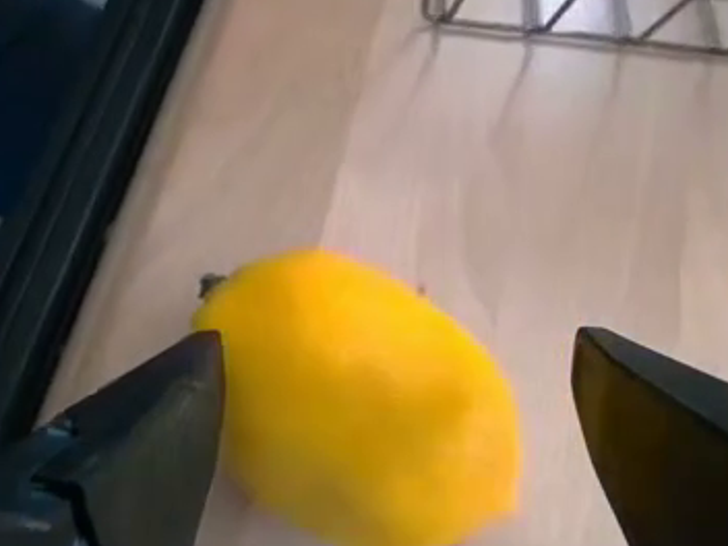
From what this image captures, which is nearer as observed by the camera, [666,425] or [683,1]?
[666,425]

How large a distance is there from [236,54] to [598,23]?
111mm

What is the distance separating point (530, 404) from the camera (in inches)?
6.41

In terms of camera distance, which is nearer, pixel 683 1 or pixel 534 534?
pixel 534 534

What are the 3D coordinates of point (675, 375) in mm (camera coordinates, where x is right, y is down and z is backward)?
(40, 13, -89)

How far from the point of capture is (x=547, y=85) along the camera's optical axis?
197 mm

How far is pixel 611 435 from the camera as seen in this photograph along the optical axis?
0.10 metres

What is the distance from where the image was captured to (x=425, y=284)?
0.17 meters

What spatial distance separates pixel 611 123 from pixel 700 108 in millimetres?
29

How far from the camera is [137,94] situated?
172 mm

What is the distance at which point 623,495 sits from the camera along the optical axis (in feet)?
0.31

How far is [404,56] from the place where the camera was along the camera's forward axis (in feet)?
0.63

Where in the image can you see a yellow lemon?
(360, 398)

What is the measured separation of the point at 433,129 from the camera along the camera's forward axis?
0.19 metres

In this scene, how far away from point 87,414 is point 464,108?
0.471 feet

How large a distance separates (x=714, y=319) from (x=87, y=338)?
0.510 feet

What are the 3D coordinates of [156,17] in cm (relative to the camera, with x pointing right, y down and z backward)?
(-5.8, -7.1, -18.1)
